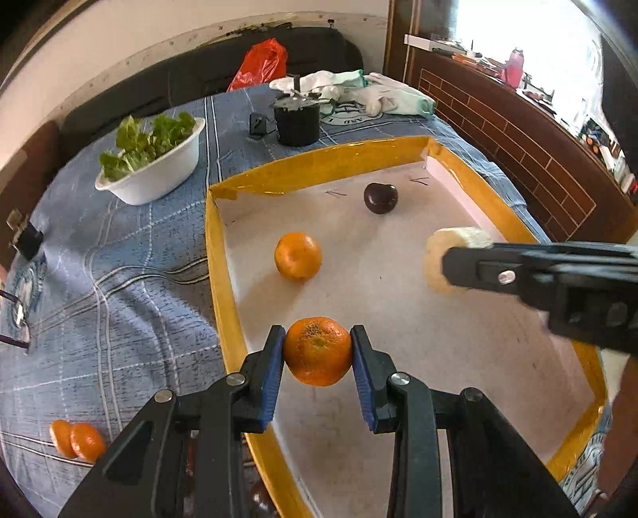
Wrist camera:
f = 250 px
Operator: If this photo were flipped left to right, which half would the part of the yellow-rimmed tray at column 217, row 255 appear in, left or right?
Robot: right
Operator: Which side of the yellow-rimmed tray at column 217, row 255 would you tap to send it away from the middle of the picture, right or left?
Robot: right
